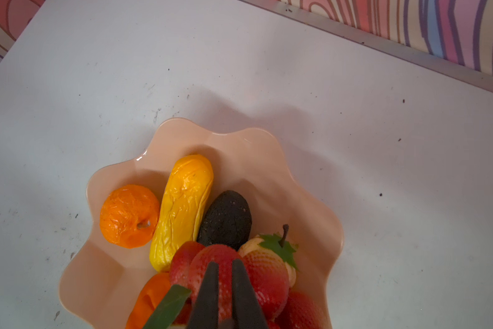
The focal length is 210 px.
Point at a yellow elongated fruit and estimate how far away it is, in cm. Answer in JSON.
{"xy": [182, 209], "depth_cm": 20.9}
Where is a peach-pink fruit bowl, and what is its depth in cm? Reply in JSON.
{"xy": [242, 150], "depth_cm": 22.3}
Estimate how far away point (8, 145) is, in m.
0.32
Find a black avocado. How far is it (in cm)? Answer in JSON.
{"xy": [226, 219], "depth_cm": 20.2}
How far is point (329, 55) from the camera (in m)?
0.28
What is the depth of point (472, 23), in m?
0.24
